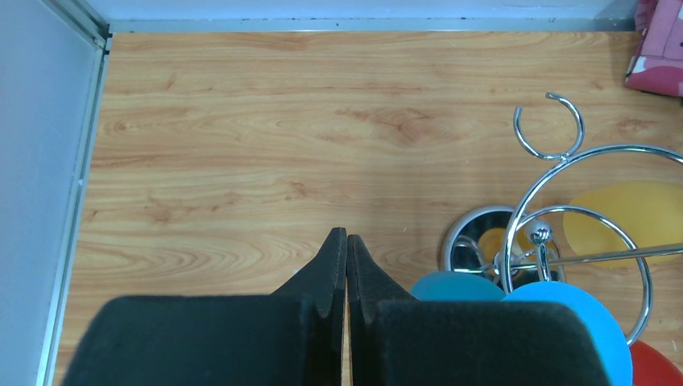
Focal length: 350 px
What's the depth to the spot at (512, 106) (cm)? Answer: Approximately 48.1cm.
what is distance of the spot at (383, 266) to the camera
[cm] Answer: Approximately 43.4cm.
If I'm looking through this camera, how far away is the spot at (342, 76) (cm)? Answer: Approximately 49.3cm.
Guess how far the spot at (258, 271) is from the lens. [cm] Answer: Approximately 43.4cm.
Is the spot at (225, 256) less than 30cm from the camera? (yes/no) Answer: No.
